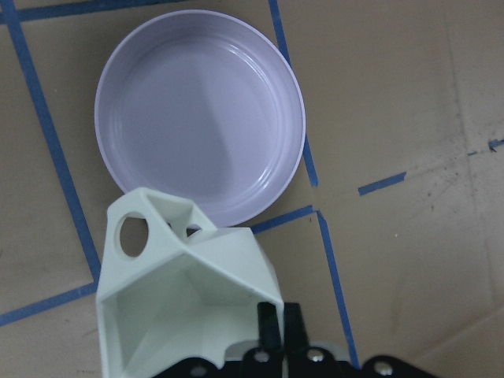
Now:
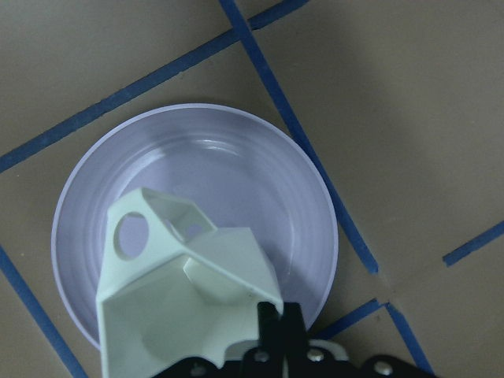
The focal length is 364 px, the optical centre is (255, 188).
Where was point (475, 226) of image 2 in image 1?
[381, 173]
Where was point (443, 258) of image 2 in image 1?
[358, 189]
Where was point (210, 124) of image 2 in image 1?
[235, 39]
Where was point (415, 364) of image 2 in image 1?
[326, 260]
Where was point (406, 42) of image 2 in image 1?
[366, 37]
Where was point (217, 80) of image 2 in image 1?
[244, 13]
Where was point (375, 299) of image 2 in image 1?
[311, 205]
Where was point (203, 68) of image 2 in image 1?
out of view
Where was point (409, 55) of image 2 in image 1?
[366, 45]
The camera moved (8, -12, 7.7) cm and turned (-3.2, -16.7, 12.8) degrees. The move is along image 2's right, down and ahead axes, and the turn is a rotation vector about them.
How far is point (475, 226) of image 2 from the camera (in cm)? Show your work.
Same point in image 1: (381, 173)
Lens distortion: small
Without the rotation = (381, 173) rotated by (3.2, 16.7, -12.8) degrees = (507, 103)
Parallax in y = 103 − 226 = -123 px
Pixels from centre = 103 − 188 = -85 px
Depth = (focal length × move down − pixels from centre × move ahead) / parallax = (364 × (-12) − (-85) × 7.7) / (-123) = (-4368 − (-654.5)) / (-123) = -3713.5 / (-123) = 30.2 cm
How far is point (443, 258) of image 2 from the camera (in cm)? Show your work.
Same point in image 1: (358, 189)
Lens distortion: small
Without the rotation = (358, 189) rotated by (3.2, 16.7, -12.8) degrees = (481, 128)
Parallax in y = 128 − 258 = -130 px
Pixels from centre = 128 − 188 = -60 px
Depth = (focal length × move down − pixels from centre × move ahead) / parallax = (364 × (-12) − (-60) × 7.7) / (-130) = (-4368 − (-462)) / (-130) = -3906 / (-130) = 30.0 cm
